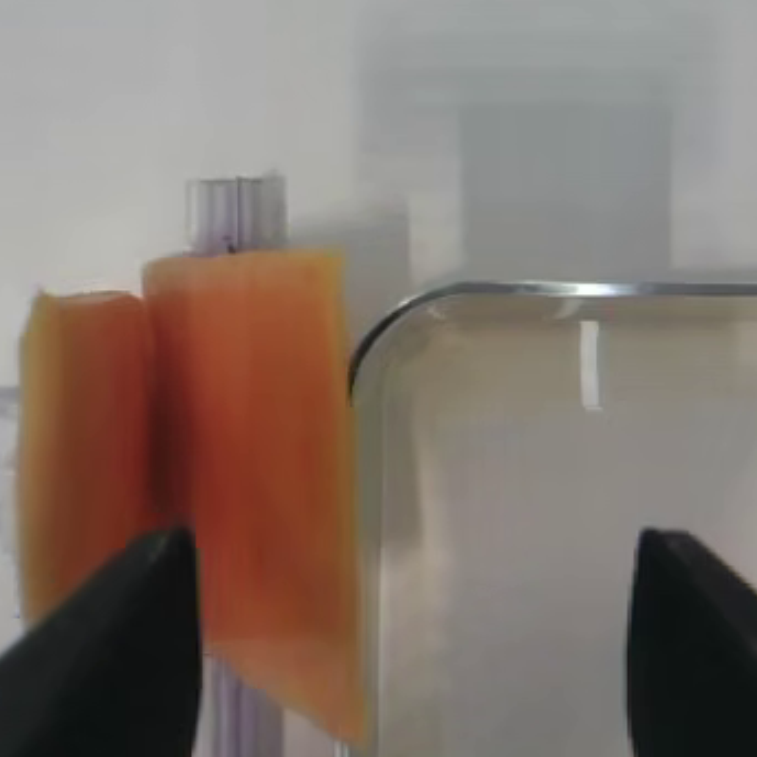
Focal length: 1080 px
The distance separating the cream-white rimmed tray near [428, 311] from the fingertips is 143 mm.
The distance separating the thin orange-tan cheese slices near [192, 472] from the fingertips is 107 mm.
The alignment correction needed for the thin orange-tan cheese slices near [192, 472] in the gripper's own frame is 44 mm to the left and 38 mm down.
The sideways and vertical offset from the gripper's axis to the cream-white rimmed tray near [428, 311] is 5 mm to the right and 22 mm down.
